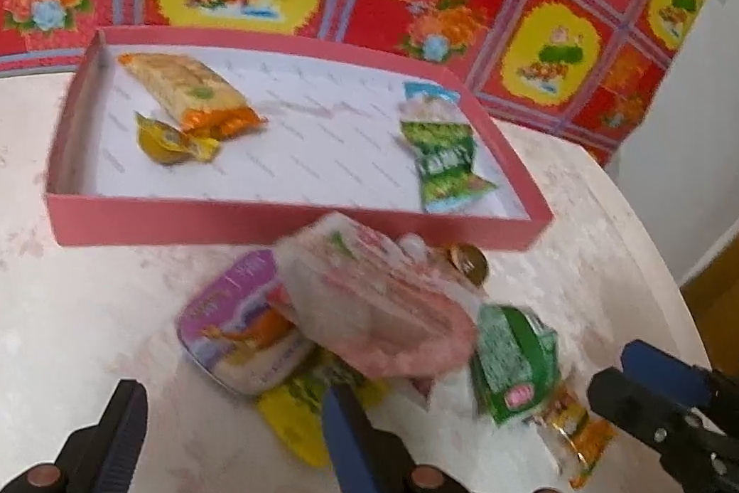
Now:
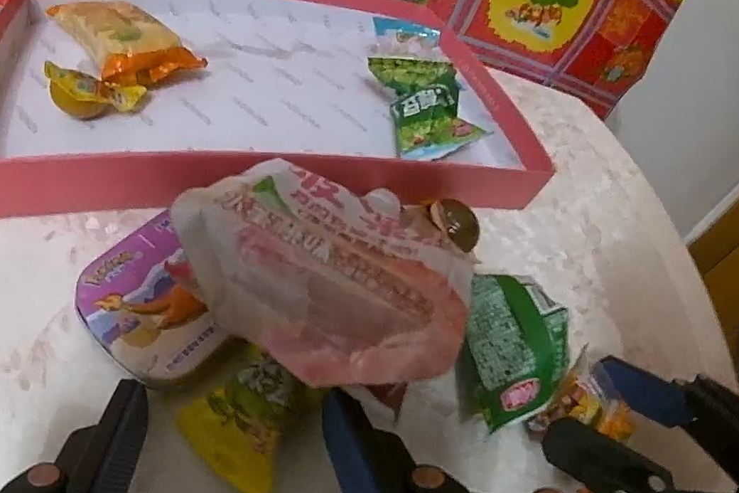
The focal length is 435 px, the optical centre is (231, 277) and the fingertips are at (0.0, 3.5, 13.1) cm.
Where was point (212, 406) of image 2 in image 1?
[291, 391]
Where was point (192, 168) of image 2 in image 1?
[268, 216]
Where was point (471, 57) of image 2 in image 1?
[485, 115]
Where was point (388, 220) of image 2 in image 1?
[420, 262]
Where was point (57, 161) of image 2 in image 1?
[163, 203]
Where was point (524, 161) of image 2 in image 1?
[528, 211]
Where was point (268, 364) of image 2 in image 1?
[336, 365]
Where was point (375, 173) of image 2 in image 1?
[407, 224]
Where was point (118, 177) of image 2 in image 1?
[205, 219]
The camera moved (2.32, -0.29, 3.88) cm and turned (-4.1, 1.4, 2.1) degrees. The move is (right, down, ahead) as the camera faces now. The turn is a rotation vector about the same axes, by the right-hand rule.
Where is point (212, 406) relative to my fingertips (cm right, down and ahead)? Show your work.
Same point in image 1: (291, 391)
Lens distortion: small
With the camera's turn undone = (291, 391) rotated by (4.1, -1.4, -2.1) degrees = (283, 356)
Parallax in x = 283 - 212 = 71 px
Pixels from centre = 283 - 231 = 52 px
Depth = (focal length * move right - pixels from centre * move ahead) / parallax = (435 * 2.32 - 52 * 3.88) / 71 = (1009.2 - 201.76) / 71 = 807.44 / 71 = 11.4 cm
Right of the camera = (x - centre x) * depth / focal length = (212 - 231) * 11.4 / 435 = -0.5 cm
Down from the camera = (y - centre y) * depth / focal length = (406 - 277) * 11.4 / 435 = 3.4 cm
Offset = (right, down, depth) - fingertips = (-0.5, 3.4, 11.4) - (0.0, 3.5, 13.1) = (-0.5, -0.1, -1.7) cm
Would closing now pinch that exact spot? yes
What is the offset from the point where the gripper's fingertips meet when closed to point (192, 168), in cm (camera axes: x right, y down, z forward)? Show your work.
Same point in image 1: (268, 216)
Lens distortion: small
With the camera's turn undone = (268, 216) rotated by (4.1, -1.4, -2.1) degrees = (255, 183)
Parallax in x = 255 - 192 = 63 px
Pixels from centre = 255 - 231 = 24 px
Depth = (focal length * move right - pixels from centre * move ahead) / parallax = (435 * 2.32 - 24 * 3.88) / 63 = (1009.2 - 93.12) / 63 = 916.08 / 63 = 14.5 cm
Right of the camera = (x - centre x) * depth / focal length = (192 - 231) * 14.5 / 435 = -1.3 cm
Down from the camera = (y - centre y) * depth / focal length = (168 - 277) * 14.5 / 435 = -3.6 cm
Offset = (right, down, depth) - fingertips = (-1.3, -3.6, 14.5) - (0.0, 3.5, 13.1) = (-1.3, -7.1, 1.4) cm
Would closing now pinch that exact spot? no
